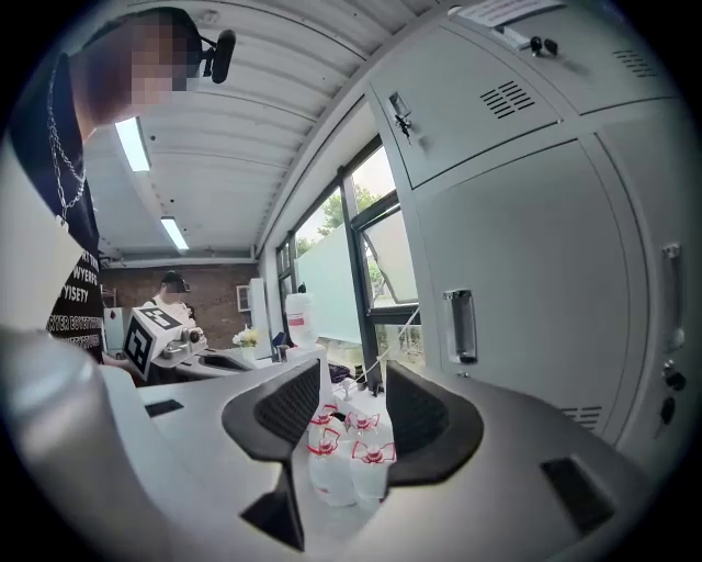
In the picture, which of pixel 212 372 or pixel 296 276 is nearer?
pixel 212 372

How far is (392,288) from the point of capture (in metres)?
1.349

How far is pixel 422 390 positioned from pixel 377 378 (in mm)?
1544

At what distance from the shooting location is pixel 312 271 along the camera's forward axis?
2321 millimetres

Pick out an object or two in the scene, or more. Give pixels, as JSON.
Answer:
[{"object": "person", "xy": [169, 291]}]

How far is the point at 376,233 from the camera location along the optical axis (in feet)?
4.699

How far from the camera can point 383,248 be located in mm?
1394

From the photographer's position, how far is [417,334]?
1139 mm

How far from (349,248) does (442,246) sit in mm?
1286

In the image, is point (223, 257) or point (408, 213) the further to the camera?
point (223, 257)

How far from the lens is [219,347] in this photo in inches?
128.83

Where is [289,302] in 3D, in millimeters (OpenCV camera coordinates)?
(-573, 206, 1431)

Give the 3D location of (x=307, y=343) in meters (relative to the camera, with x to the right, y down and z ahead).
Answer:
(-0.396, 0.556, 1.377)

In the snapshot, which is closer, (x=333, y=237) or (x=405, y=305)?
(x=405, y=305)

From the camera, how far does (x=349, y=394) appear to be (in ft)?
4.389

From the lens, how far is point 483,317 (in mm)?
186

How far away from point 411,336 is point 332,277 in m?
1.086

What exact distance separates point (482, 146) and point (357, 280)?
128.5 centimetres
